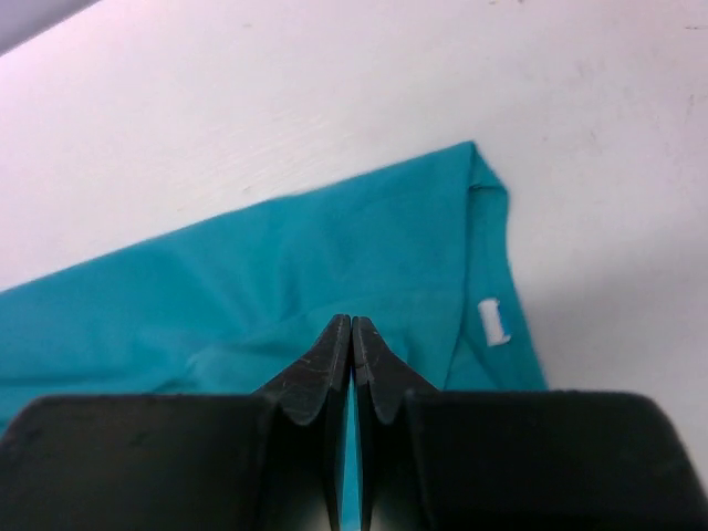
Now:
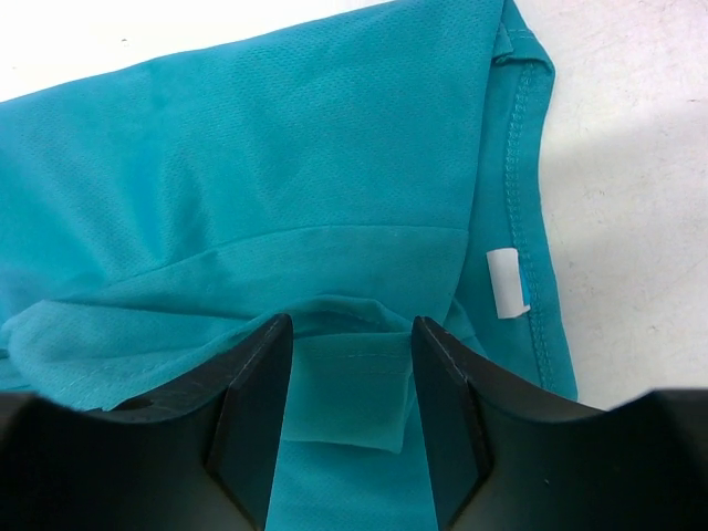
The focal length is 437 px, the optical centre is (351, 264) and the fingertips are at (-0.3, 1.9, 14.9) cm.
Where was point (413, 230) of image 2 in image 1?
[428, 291]
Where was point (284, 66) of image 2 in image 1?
[346, 201]
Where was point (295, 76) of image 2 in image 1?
[353, 207]
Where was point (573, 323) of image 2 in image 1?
[542, 348]
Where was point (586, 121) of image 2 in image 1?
[533, 219]
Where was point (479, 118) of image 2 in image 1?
[463, 222]
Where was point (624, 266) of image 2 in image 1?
[570, 308]
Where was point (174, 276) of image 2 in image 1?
[283, 329]
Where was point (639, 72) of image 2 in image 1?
[561, 188]
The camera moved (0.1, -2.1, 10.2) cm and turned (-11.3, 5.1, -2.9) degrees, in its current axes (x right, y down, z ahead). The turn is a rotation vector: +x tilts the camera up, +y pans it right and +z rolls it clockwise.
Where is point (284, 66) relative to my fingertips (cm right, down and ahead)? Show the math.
Match in image 1: (346, 201)
Lens distortion: small
With the camera's turn undone = (346, 201) rotated by (11.3, -5.1, 2.9) degrees = (311, 107)
Disparity in y = 107 - 66 = 41 px
Pixels from centre = 107 - 264 = -157 px
Depth = (focal length * move down - pixels from centre * move ahead) / disparity = (437 * (-2.1) - (-157) * 10.2) / 41 = (-917.7 - (-1601.4)) / 41 = 683.7 / 41 = 16.7 cm
Right of the camera = (x - centre x) * depth / focal length = (284 - 351) * 16.7 / 437 = -2.6 cm
Down from the camera = (y - centre y) * depth / focal length = (66 - 264) * 16.7 / 437 = -7.6 cm
From the fingertips = (right, down, depth) - fingertips = (-2.6, -7.6, 16.7) - (-0.3, 1.9, 14.9) = (-2.3, -9.5, 1.8) cm
Would the fingertips close on that exact spot? no
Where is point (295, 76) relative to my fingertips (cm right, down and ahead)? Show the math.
Match in image 1: (353, 207)
Lens distortion: small
With the camera's turn undone = (353, 207) rotated by (11.3, -5.1, 2.9) degrees = (318, 115)
Disparity in y = 115 - 76 = 39 px
Pixels from centre = 115 - 264 = -149 px
Depth = (focal length * move down - pixels from centre * move ahead) / disparity = (437 * (-2.1) - (-149) * 10.2) / 39 = (-917.7 - (-1519.8)) / 39 = 602.1 / 39 = 15.4 cm
Right of the camera = (x - centre x) * depth / focal length = (295 - 351) * 15.4 / 437 = -2.0 cm
Down from the camera = (y - centre y) * depth / focal length = (76 - 264) * 15.4 / 437 = -6.6 cm
From the fingertips = (right, down, depth) - fingertips = (-2.0, -6.6, 15.4) - (-0.3, 1.9, 14.9) = (-1.7, -8.5, 0.5) cm
Would the fingertips close on that exact spot? no
